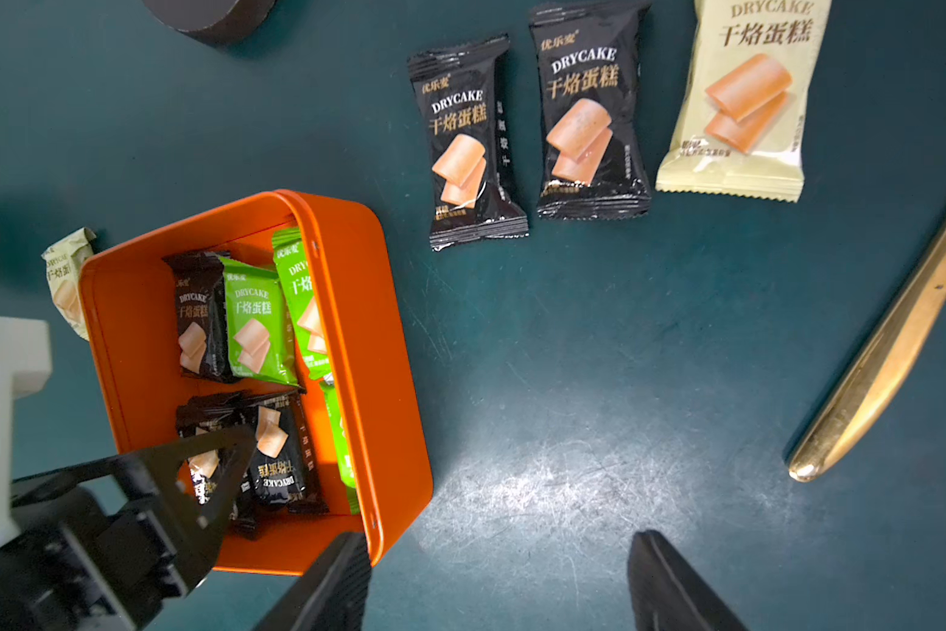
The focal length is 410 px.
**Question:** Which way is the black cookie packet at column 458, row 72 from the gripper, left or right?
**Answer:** left

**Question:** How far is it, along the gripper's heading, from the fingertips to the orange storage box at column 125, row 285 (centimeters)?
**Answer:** 19.3

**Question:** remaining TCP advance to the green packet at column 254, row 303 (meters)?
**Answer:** 0.180

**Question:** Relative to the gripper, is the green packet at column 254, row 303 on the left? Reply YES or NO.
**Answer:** YES

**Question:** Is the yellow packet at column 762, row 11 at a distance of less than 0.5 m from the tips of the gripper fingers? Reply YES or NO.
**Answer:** YES

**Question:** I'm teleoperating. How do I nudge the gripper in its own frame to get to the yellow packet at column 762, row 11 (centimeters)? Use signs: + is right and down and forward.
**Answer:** 10.1, -12.0, 13.0

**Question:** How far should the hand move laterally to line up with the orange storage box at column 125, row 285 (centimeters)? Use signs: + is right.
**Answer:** -24.6

